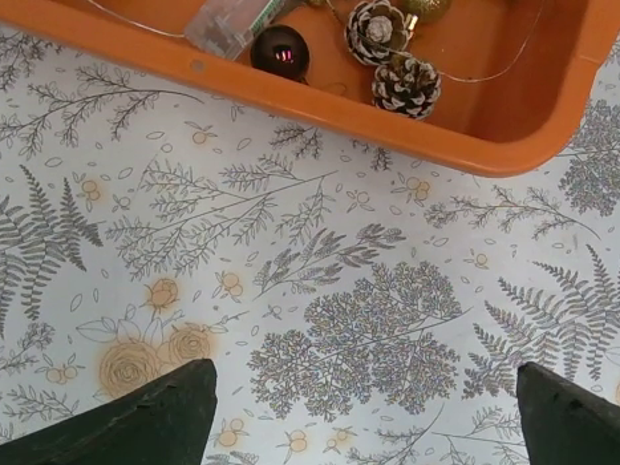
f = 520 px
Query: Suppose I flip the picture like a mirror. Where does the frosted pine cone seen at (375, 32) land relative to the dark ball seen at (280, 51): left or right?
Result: left
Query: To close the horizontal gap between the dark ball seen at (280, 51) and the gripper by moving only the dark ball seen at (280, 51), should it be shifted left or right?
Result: right
